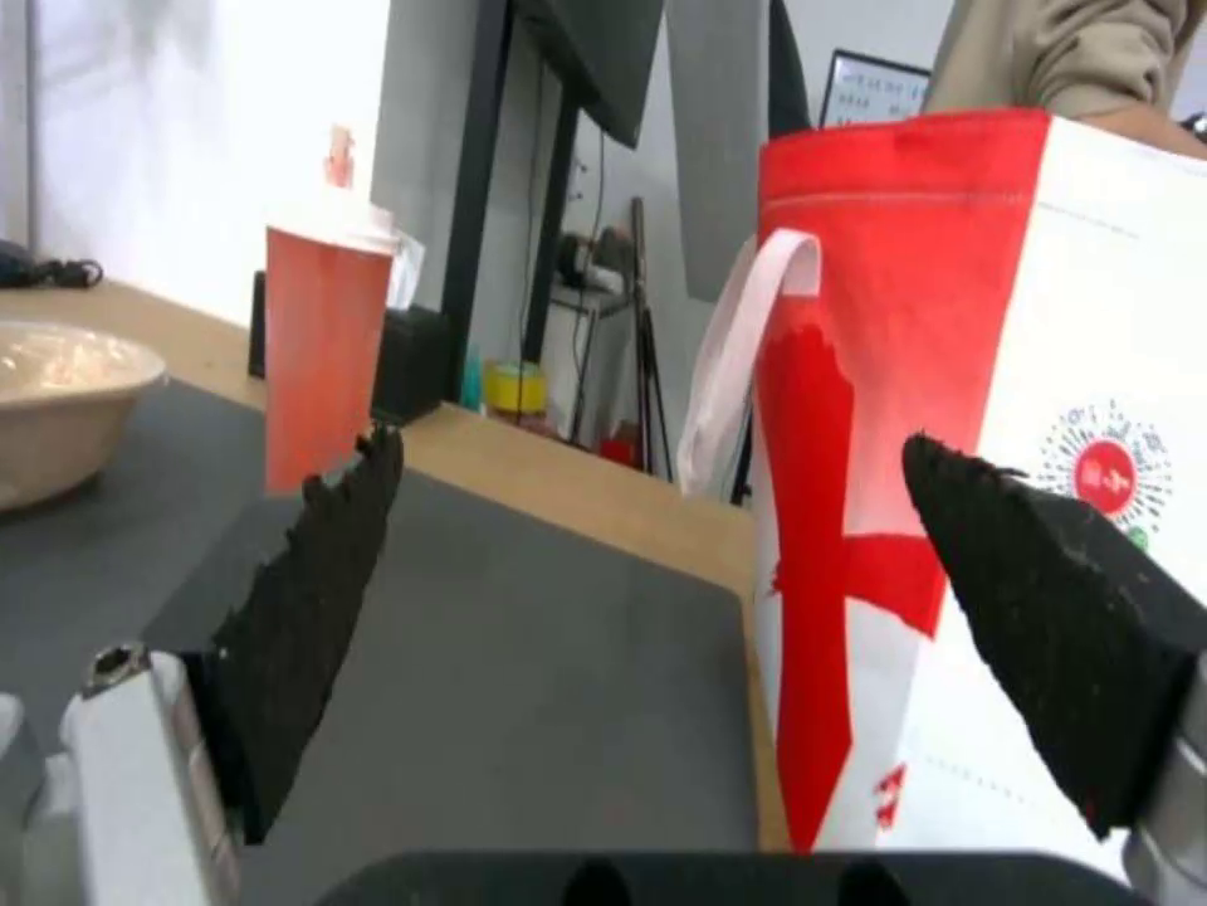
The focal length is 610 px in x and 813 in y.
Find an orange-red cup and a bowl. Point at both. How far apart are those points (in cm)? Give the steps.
Orange-red cup: at (333, 247), depth ≈ 37.7 cm
Bowl: at (69, 404), depth ≈ 38.4 cm
Gap in the image plane ≈ 18.6 cm
Depth gap = 38.4 - 37.7 = 0.7 cm
Distance = √(gap in the image plane² + depth gap²) = √(18.6² + 0.7²) = 18.6 cm
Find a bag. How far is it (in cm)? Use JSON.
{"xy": [978, 281], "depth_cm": 21.0}
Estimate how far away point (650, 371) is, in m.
2.782
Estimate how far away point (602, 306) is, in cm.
203.9
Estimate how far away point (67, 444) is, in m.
0.397
